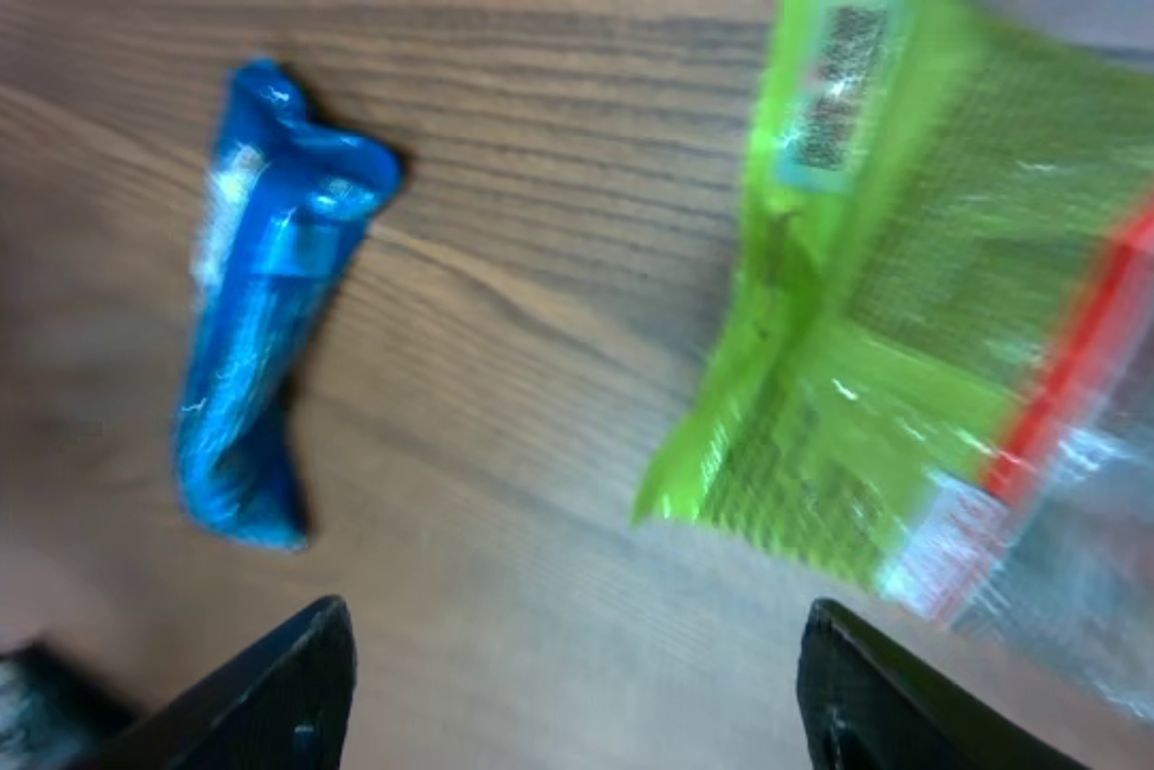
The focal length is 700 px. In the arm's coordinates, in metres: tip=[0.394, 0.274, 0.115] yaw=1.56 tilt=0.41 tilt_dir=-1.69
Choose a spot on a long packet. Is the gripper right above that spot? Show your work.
Long packet: at (1065, 185)
Spot straight below the gripper: (718, 399)
Gap right in the image ≈ 0.061 m
Gap up in the image ≈ 0.055 m
Image right, in the arm's axes = (cos(yaw), sin(yaw)) = (cos(1.56), sin(1.56)) = (0.011, 1.000)
Image up, in the arm's axes = (-sin(yaw), cos(yaw)) = (-1.000, 0.011)
Move = gap right × image right + gap up × image up = 0.061 × (0.011, 1.000) + 0.055 × (-1.000, 0.011) = (-0.054, 0.062) m
New position = tip + move = (0.394, 0.274) + (-0.054, 0.062) = (0.340, 0.336) m
Distance to move = √((-0.054)² + 0.062²) = 0.082 m
Lined up (within 0.02 m)? 0.082 ≥ 0.02, so no
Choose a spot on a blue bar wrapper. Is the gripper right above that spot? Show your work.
Blue bar wrapper: at (302, 174)
Spot straight below the gripper: (718, 399)
Gap right in the image ≈ -0.128 m
Gap up in the image ≈ 0.048 m
Image right, in the arm's axes = (cos(yaw), sin(yaw)) = (cos(1.56), sin(1.56)) = (0.011, 1.000)
Image up, in the arm's axes = (-sin(yaw), cos(yaw)) = (-1.000, 0.011)
Move = gap right × image right + gap up × image up = -0.128 × (0.011, 1.000) + 0.048 × (-1.000, 0.011) = (-0.049, -0.127) m
New position = tip + move = (0.394, 0.274) + (-0.049, -0.127) = (0.345, 0.147) m
Distance to move = √((-0.049)² + (-0.127)²) = 0.136 m
Lined up (within 0.02 m)? 0.136 ≥ 0.02, so no
